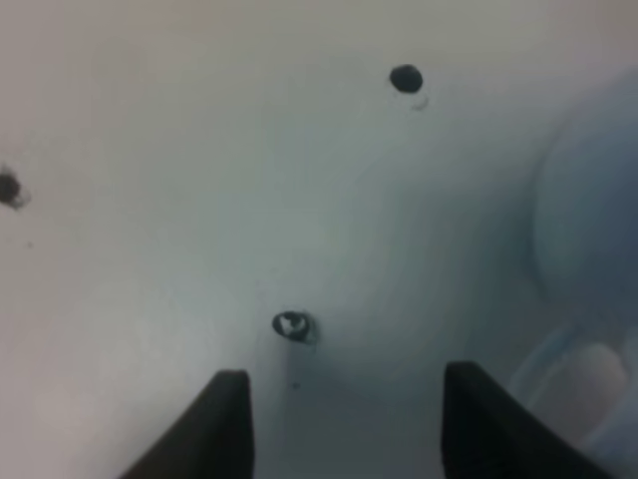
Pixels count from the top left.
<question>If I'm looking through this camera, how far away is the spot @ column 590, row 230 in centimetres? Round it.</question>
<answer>Roughly 16 cm.</answer>
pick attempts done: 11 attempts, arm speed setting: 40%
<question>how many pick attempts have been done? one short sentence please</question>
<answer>11 pick attempts have been done.</answer>
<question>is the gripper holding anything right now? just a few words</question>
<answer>no, nothing between the fingers</answer>
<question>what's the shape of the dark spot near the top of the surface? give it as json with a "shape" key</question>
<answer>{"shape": "round"}</answer>
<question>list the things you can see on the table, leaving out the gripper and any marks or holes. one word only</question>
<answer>cup</answer>
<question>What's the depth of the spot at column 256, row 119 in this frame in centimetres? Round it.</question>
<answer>Approximately 16 cm.</answer>
